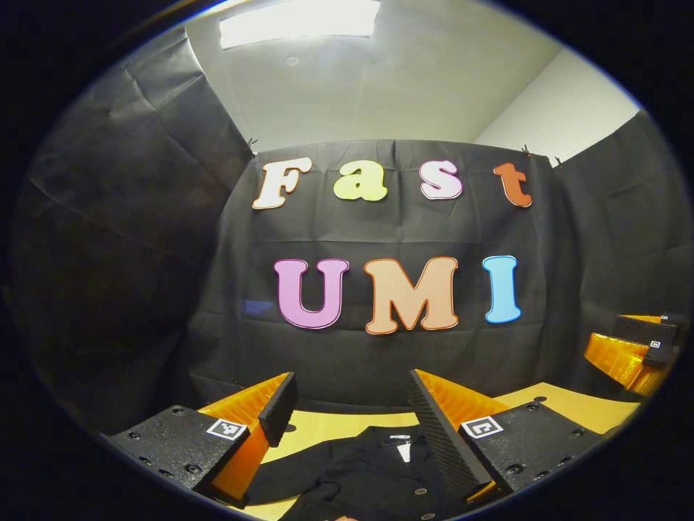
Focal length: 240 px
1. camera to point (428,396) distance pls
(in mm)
Approx. 100 mm.
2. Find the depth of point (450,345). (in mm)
Approx. 703 mm.
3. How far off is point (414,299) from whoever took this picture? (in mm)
Approx. 754 mm.
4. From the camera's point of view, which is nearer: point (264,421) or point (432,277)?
Point (264,421).
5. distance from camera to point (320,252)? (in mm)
Approx. 862 mm.
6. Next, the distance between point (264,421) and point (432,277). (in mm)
Approx. 758 mm.
